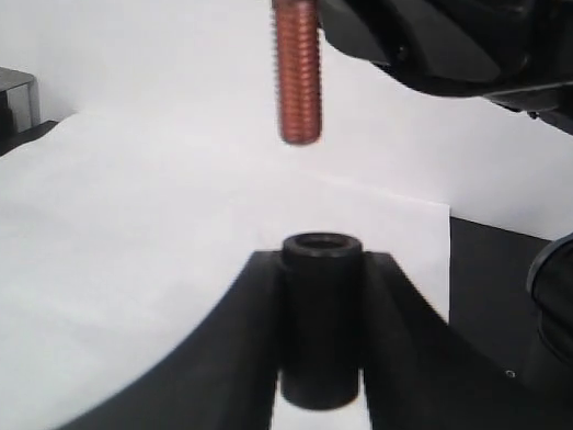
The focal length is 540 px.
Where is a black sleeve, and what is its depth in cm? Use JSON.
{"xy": [319, 330], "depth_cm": 10.3}
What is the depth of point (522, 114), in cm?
64.5
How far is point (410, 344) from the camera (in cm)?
7.9
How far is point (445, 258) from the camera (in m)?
0.623
